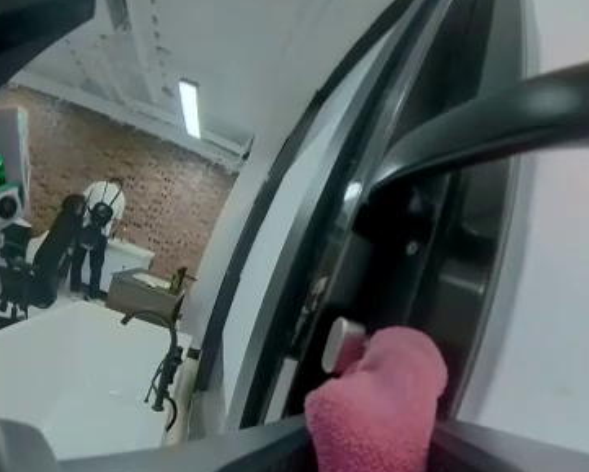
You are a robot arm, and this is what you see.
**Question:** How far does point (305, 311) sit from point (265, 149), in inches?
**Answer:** 111.1 in

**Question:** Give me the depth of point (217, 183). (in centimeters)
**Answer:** 374.3 cm

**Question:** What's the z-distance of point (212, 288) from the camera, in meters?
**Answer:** 2.516 m

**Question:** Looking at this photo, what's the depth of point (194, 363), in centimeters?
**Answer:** 221.8 cm

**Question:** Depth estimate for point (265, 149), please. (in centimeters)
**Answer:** 278.9 cm

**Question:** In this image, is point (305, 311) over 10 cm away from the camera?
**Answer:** yes

